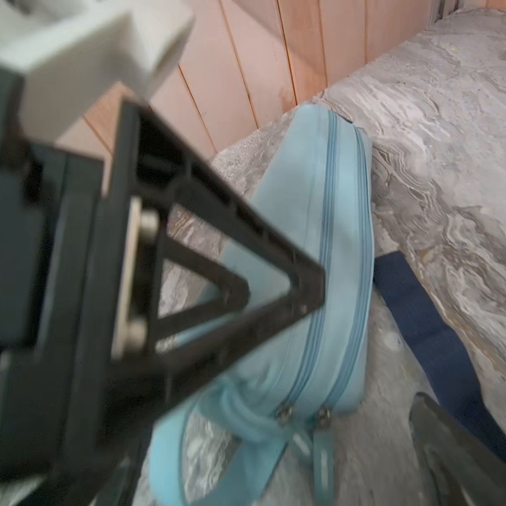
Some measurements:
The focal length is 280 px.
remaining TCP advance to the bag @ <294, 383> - 24 mm
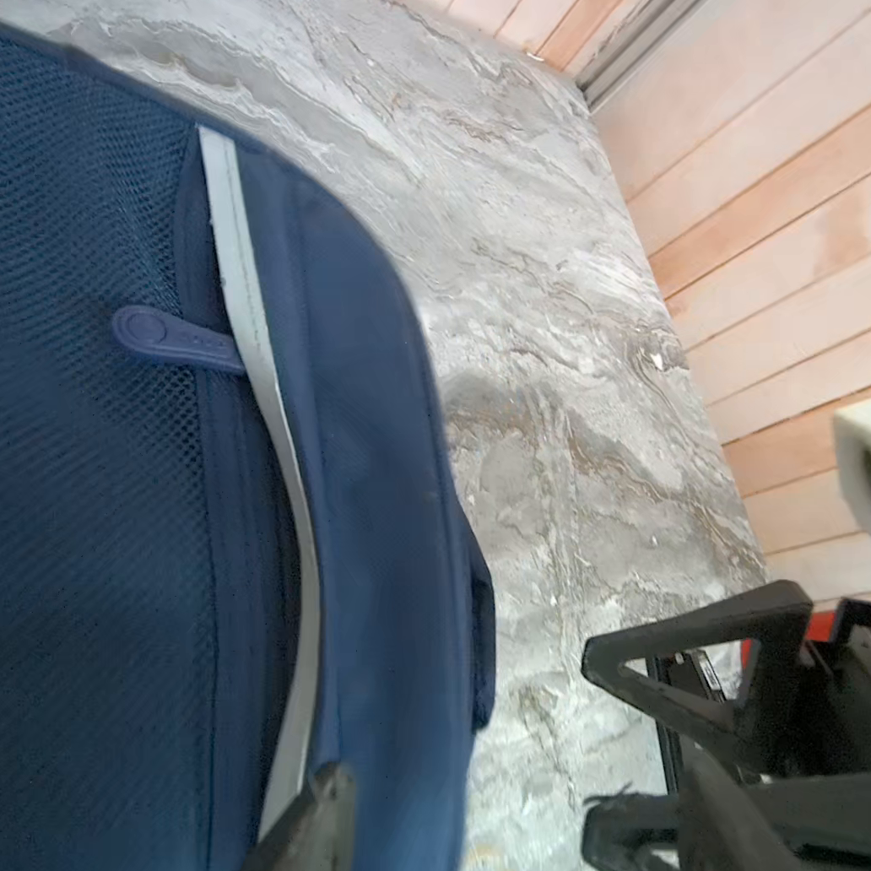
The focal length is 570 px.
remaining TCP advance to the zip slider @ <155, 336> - 95 mm
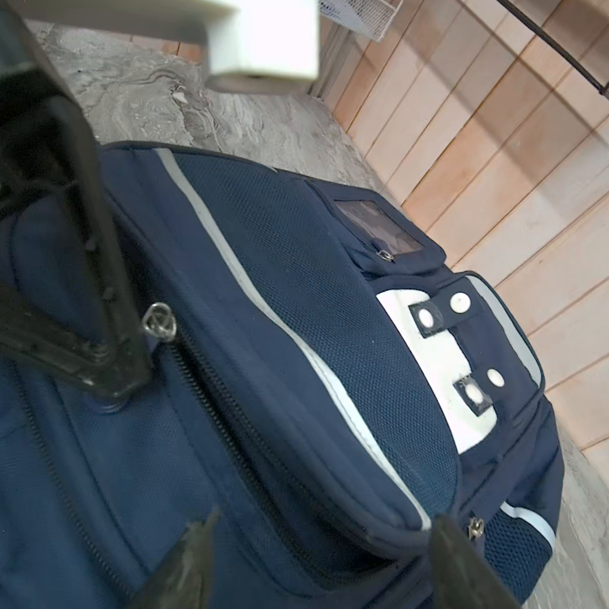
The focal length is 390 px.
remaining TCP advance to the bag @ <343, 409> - 68 mm
